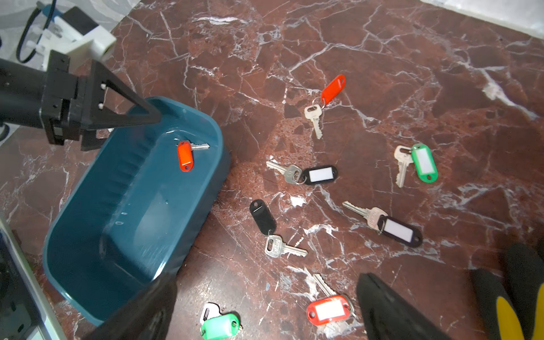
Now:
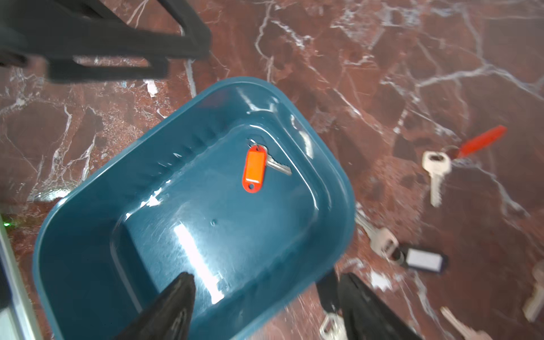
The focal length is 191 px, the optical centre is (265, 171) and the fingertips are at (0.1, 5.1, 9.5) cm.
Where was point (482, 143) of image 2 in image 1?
[337, 90]
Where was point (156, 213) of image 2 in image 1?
[128, 218]
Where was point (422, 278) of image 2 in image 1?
[324, 188]
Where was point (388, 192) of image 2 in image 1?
[288, 141]
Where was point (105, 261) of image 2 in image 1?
[101, 264]
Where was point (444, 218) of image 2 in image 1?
[328, 143]
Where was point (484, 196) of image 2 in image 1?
[349, 120]
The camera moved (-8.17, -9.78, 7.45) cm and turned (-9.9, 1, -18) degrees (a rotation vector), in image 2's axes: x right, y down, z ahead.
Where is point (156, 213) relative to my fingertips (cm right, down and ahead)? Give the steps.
Same point in image 1: (128, 218)
Lens distortion: small
With the camera's turn undone = (128, 218) rotated by (9.9, -1, 18) degrees = (121, 140)
Parallax in y = 140 - 213 = -73 px
Pixels from centre = 140 - 171 = -31 px
Depth = (focal length × move down - pixels from centre × move ahead) / parallax = (191 × (-9.78) - (-31) × 7.45) / (-73) = (-1867.98 - (-230.95)) / (-73) = -1637.03 / (-73) = 22.4 cm
Right of the camera ≈ -12.8 cm
Down from the camera ≈ 4.6 cm
Offset = (right, down, depth) - fingertips = (-12.8, 4.6, 22.4) - (0.1, 5.1, 9.5) = (-12.9, -0.5, 12.9) cm
Between the fingers? no
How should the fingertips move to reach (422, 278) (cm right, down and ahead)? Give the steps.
Same point in image 1: (324, 188)
Lens distortion: small
With the camera's turn undone = (324, 188) rotated by (9.9, -1, 18) degrees = (317, 172)
Parallax in y = 172 - 278 = -106 px
Pixels from centre = 172 - 171 = 1 px
Depth = (focal length × move down - pixels from centre × move ahead) / parallax = (191 × (-9.78) - 1 × 7.45) / (-106) = (-1867.98 - 7.45) / (-106) = -1875.43 / (-106) = 17.7 cm
Right of the camera ≈ 14.6 cm
Down from the camera ≈ 9.3 cm
Offset = (right, down, depth) - fingertips = (14.6, 9.3, 17.7) - (0.1, 5.1, 9.5) = (14.5, 4.2, 8.2) cm
Between the fingers? no
